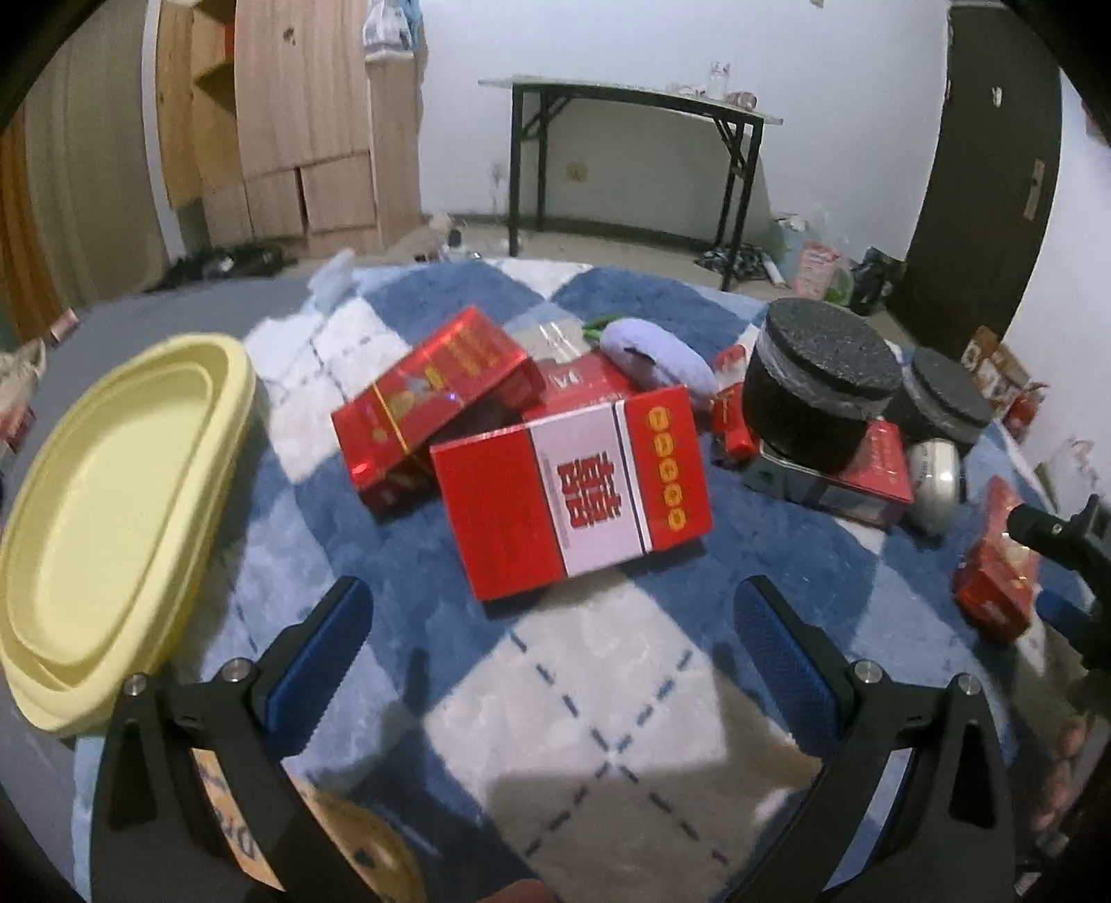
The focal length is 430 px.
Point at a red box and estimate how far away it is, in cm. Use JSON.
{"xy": [549, 499], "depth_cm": 14.2}
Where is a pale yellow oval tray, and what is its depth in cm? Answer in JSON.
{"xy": [194, 515], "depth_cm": 13.4}
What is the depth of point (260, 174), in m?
1.292
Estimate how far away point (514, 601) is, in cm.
15.7
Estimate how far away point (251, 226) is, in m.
1.485
